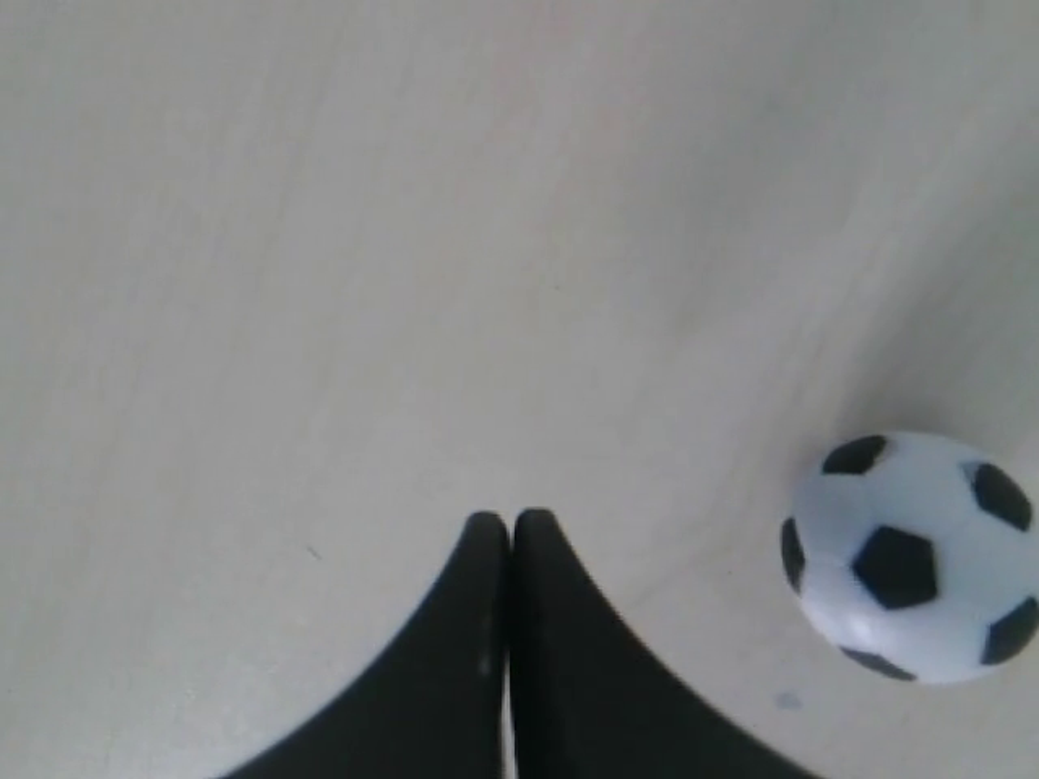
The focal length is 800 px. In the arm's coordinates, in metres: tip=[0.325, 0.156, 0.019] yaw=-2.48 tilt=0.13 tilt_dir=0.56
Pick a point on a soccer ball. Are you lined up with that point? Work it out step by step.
Soccer ball: pixel (916, 559)
Going straight down, the gripper lands at: (531, 487)
Gap right in the image: about 0.053 m
Gap up in the image: about 0.012 m (measured in the arm's xy plane; from this camera angle, the point appears below the landing spot)
Image right, in the arm's axes = (cos(yaw), sin(yaw)) = (cos(-2.48), sin(-2.48)) = (-0.789, -0.614)
Image up, in the arm's axes = (-sin(yaw), cos(yaw)) = (0.614, -0.789)
Move = gap right * image right + gap up * image up = 0.053 * (-0.789, -0.614) + 0.012 * (0.614, -0.789) = (-0.034, -0.042) m
Target = tip + move = (0.325, 0.156) + (-0.034, -0.042) = (0.291, 0.114) m
Distance to move = sqrt((-0.034)^2 + (-0.042)^2) = 0.054 m
Lined up (within 0.02 m)? 0.054 >= 0.02, so no
